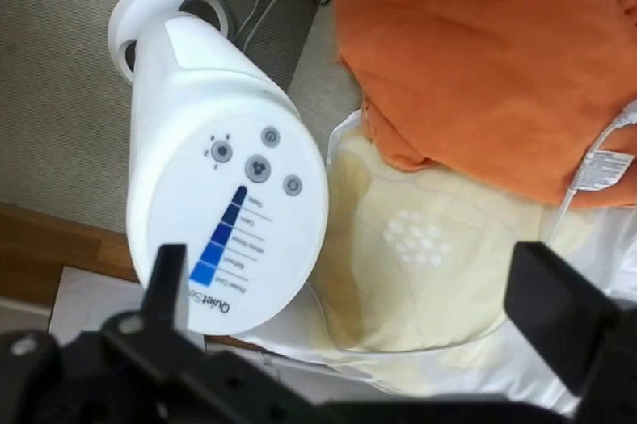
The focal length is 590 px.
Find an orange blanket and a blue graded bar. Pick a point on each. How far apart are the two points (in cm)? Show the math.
Orange blanket: at (509, 33), depth ~ 59.8 cm
Blue graded bar: at (212, 255), depth ~ 33.3 cm
Difference in the image plane ~ 35.3 cm
Depth difference = 59.8 - 33.3 = 26.5 cm
Total distance = sqrt(difference in the image plane**2 + depth difference**2) = sqrt(35.3**2 + 26.5**2) = 44.1 cm
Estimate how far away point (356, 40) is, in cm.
75.1
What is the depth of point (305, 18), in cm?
123.3
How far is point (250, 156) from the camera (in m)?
0.343
